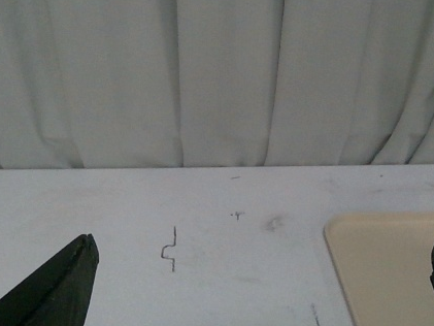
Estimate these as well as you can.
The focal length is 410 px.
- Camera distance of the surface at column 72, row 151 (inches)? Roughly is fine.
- 23in
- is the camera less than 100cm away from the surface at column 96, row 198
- yes
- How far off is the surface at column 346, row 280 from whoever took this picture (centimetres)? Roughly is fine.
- 43cm
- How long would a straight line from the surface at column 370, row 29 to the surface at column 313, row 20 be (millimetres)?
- 77mm
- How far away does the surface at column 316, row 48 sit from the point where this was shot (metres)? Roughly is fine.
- 0.48m
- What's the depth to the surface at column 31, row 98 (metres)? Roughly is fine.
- 0.52m
